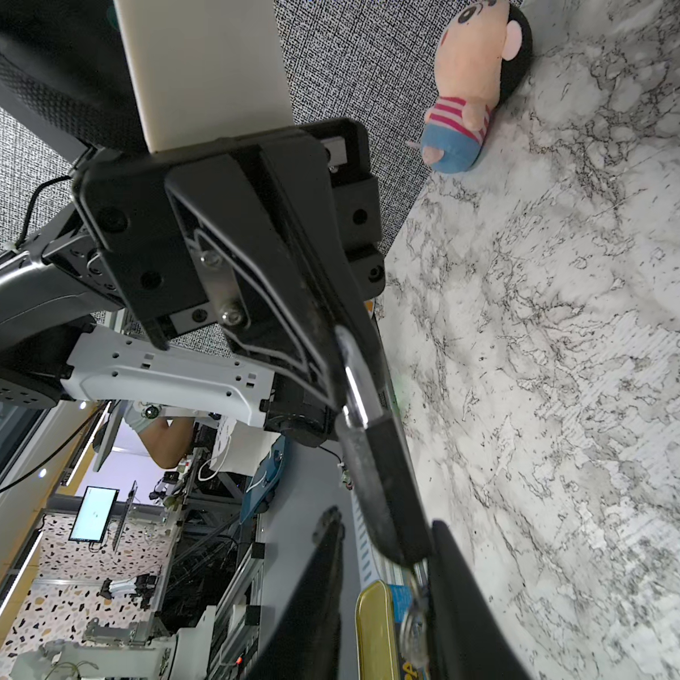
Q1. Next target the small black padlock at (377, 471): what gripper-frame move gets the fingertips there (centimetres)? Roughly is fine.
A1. 0 left; 3 up; 0 back

